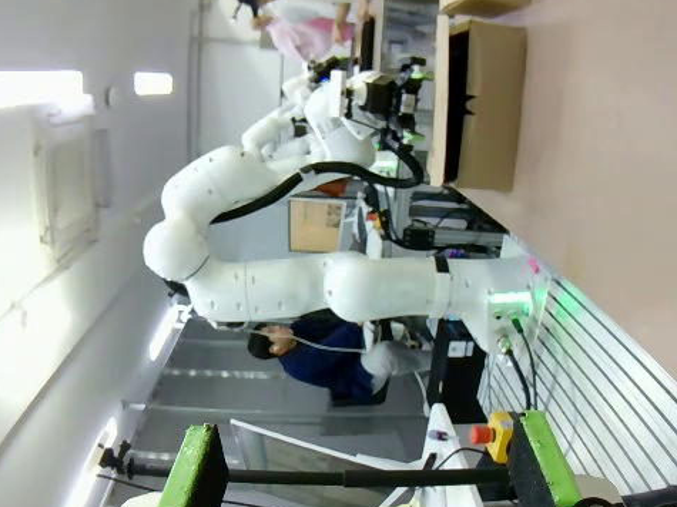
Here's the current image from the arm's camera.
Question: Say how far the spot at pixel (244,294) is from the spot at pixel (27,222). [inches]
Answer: It's about 79.1 in.

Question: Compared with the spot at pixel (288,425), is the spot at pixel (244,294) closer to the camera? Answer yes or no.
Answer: yes

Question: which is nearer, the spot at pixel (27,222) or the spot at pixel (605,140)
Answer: The spot at pixel (605,140) is closest.

